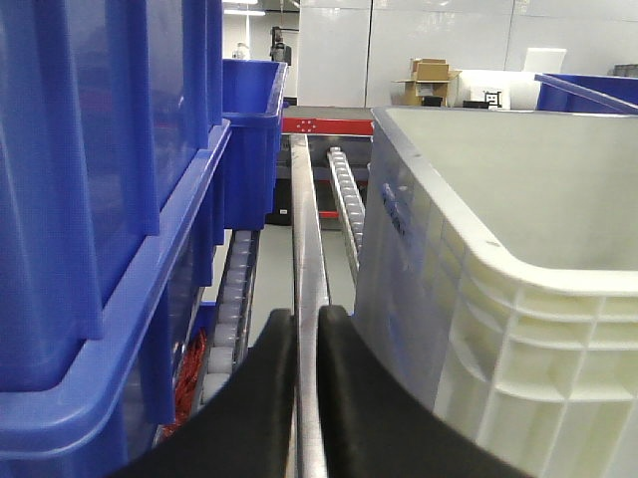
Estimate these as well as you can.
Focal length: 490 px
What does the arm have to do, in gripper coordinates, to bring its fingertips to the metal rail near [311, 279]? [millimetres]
Shift 11 mm to the right, 176 mm down and 350 mm forward.
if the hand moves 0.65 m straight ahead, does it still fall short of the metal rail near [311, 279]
No.
